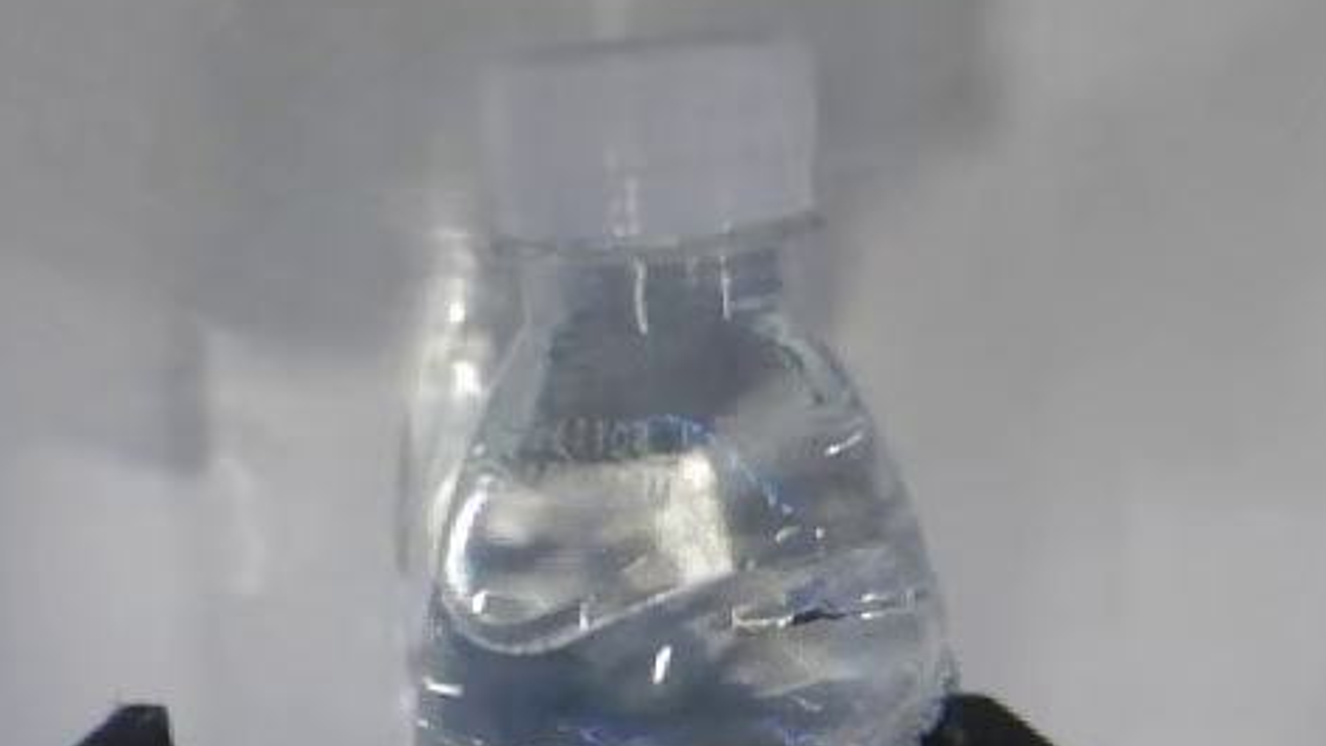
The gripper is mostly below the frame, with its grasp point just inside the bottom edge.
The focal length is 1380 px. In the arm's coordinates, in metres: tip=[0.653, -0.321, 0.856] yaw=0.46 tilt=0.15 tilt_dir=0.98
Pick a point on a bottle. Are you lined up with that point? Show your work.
Bottle: at (671, 592)
Where the gripper would land: (527, 657)
Offset right in the picture ≈ 0.013 m
Offset up in the picture ≈ 0.007 m
Picture right, in the arm's axes = (cos(yaw), sin(yaw)) = (cos(0.46), sin(0.46)) = (0.896, 0.444)
Picture up, in the arm's axes = (-sin(yaw), cos(yaw)) = (-0.444, 0.896)
Move = offset right × picture right + offset up × picture up = 0.013 × (0.896, 0.444) + 0.007 × (-0.444, 0.896) = (0.009, 0.012) m
New position = tip + move = (0.653, -0.321) + (0.009, 0.012) = (0.662, -0.309) m
Distance to move = √(0.009² + 0.012²) = 0.015 m
Lined up (within 0.02 m)? 0.015 < 0.02, so yes
